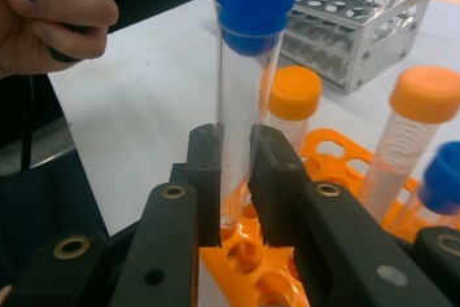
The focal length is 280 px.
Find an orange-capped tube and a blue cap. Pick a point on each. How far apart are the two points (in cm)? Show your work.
Orange-capped tube: at (432, 88), depth ≈ 9.3 cm
Blue cap: at (455, 187), depth ≈ 7.6 cm
Offset across the image ≈ 3.1 cm
Depth offset = 9.3 - 7.6 = 1.7 cm
Straight-line distance = sqrt(offset across the image^2 + depth offset^2) = sqrt(3.1^2 + 1.7^2) = 3.5 cm
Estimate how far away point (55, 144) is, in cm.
126.5
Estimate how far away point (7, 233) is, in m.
0.295
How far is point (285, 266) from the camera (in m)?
0.141
